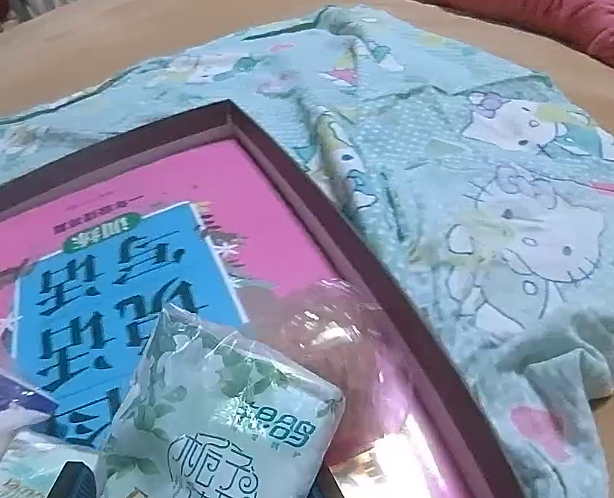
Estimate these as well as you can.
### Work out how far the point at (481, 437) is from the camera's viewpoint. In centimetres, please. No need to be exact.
12 cm

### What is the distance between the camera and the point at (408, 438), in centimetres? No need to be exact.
15 cm

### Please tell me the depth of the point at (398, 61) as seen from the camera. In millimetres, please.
385 mm

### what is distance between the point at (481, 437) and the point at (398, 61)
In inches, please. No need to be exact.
14 in

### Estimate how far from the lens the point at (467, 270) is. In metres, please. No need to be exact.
0.20 m

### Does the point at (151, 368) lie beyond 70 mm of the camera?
yes

